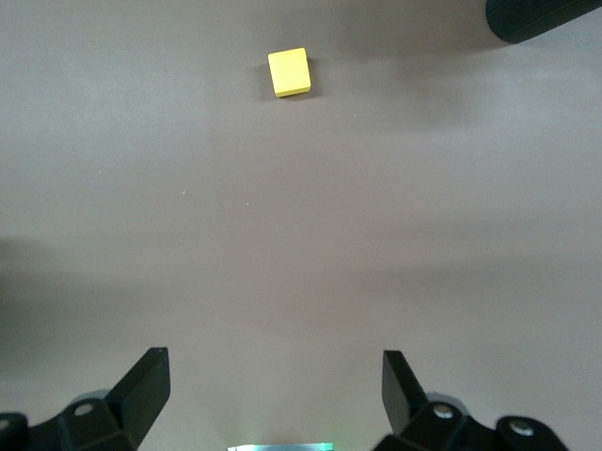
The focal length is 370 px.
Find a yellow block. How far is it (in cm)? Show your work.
Position in the image: (289, 72)
Edges: (286, 50), (294, 95)
Apparent size = sqrt((294 - 286)**2 + (95 - 50)**2) = 46 px
Real size ~ 5.8 cm
Distance from the camera = focal length * real size / apparent size = 370 * 5.8 / 46 = 46.7 cm
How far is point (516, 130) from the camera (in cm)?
54.8
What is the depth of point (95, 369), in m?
0.629
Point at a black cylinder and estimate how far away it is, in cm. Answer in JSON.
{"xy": [546, 18], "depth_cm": 42.8}
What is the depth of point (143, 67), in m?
0.521
